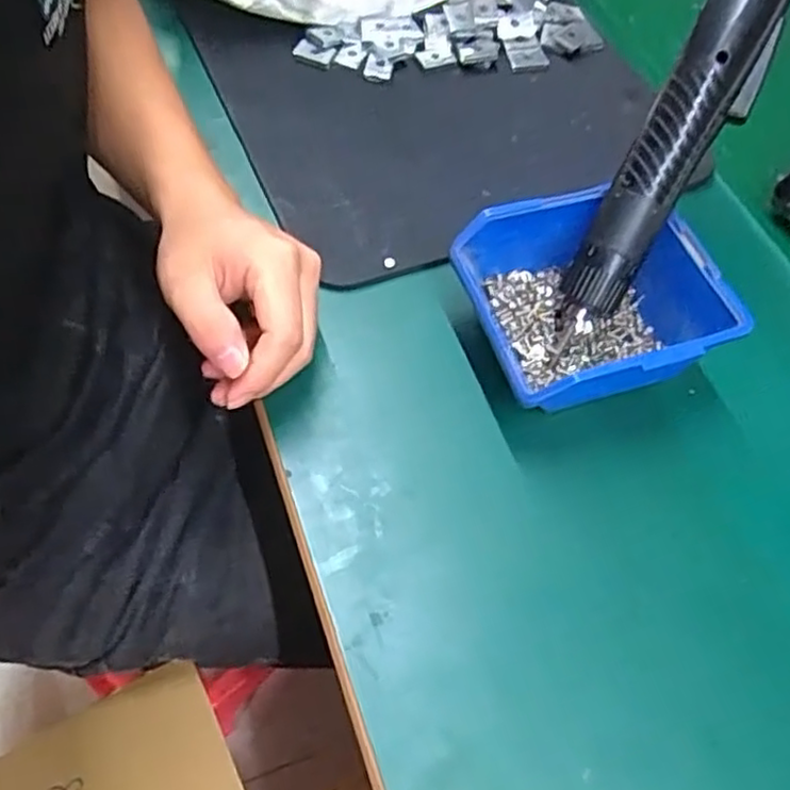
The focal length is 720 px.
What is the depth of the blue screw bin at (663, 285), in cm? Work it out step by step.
Edges: (487, 338), (698, 239)
Physical span ≈ 12.9 cm
Span in the image = sqrt((698 - 487)^2 + (338 - 239)^2) = 233 px
Depth = focal length * physical span / span in the image = 720 * 12.9 / 233 = 39.9 cm
